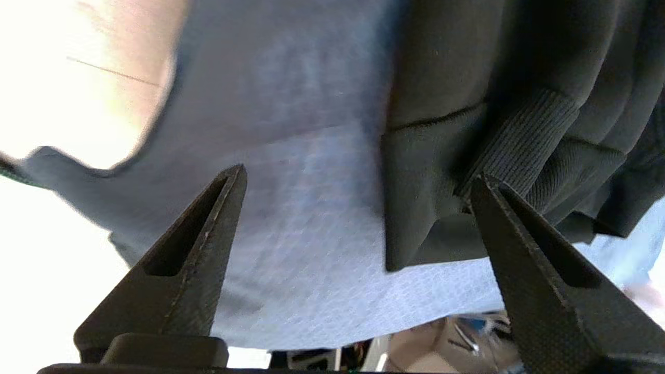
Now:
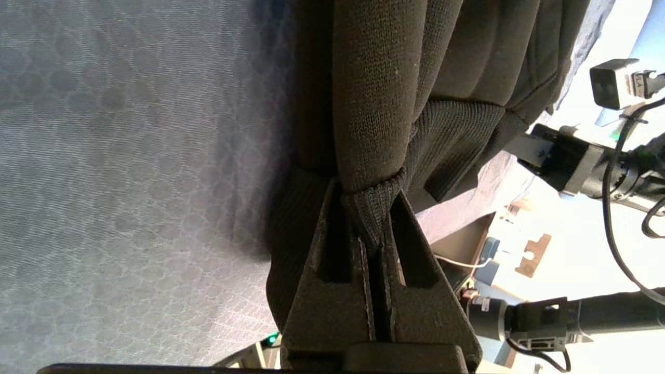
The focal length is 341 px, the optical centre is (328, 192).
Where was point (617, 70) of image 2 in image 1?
out of view
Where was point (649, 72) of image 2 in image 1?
out of view
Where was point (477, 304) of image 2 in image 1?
out of view
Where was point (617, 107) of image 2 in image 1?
out of view
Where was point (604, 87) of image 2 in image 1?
out of view
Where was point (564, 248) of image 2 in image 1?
out of view
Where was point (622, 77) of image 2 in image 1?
out of view
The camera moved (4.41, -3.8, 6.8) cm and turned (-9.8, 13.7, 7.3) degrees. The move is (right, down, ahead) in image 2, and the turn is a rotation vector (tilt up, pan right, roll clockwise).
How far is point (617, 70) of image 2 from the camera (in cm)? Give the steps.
Match in image 1: out of view, so can't triangulate
Estimated depth ≈ 30.3 cm
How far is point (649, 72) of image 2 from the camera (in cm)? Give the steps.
Match in image 1: out of view, so can't triangulate
Estimated depth ≈ 30.1 cm
